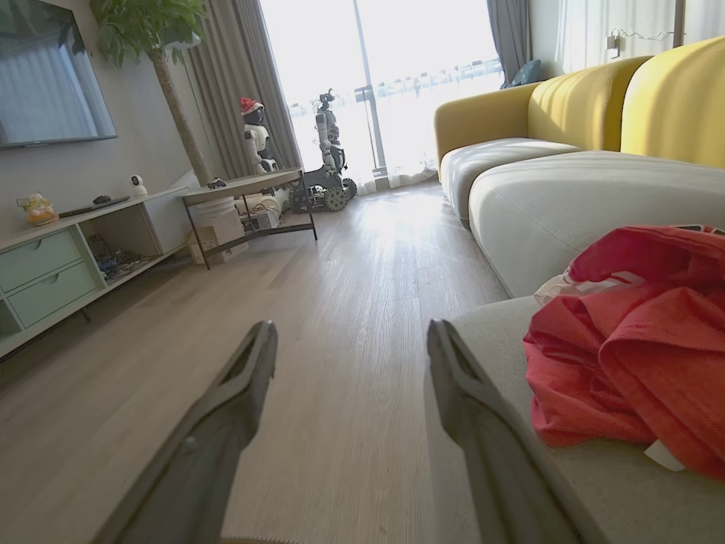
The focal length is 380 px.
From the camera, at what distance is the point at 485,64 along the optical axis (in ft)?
11.392

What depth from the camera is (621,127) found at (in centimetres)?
153.3

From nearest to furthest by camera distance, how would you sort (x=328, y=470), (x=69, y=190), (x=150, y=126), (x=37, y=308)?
(x=328, y=470), (x=37, y=308), (x=69, y=190), (x=150, y=126)

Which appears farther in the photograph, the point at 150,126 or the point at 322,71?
the point at 322,71

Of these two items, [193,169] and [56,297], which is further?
[193,169]

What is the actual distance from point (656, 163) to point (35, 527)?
1.710 m

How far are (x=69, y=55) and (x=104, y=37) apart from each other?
396mm

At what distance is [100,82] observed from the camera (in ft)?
7.551

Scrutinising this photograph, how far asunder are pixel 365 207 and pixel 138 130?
175.1 cm

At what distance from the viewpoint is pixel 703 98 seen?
3.329 ft

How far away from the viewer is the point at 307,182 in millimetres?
3367

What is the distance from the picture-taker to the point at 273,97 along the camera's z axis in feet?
11.471

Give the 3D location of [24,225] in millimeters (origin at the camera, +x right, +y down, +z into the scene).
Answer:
(-1616, -220, 1722)

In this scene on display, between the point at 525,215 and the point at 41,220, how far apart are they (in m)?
2.055

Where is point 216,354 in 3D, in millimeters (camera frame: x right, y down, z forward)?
(-497, 283, 1278)

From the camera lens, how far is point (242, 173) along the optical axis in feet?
11.911

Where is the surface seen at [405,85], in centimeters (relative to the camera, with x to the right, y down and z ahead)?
(40.7, -177.5, 360.8)

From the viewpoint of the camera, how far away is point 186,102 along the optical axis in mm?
3140

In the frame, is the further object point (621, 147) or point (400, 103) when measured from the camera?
point (400, 103)

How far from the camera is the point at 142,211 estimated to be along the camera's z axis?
6.708 feet

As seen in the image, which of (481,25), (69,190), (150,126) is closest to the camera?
(69,190)

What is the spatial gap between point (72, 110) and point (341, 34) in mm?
2443

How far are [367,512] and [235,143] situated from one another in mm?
3541
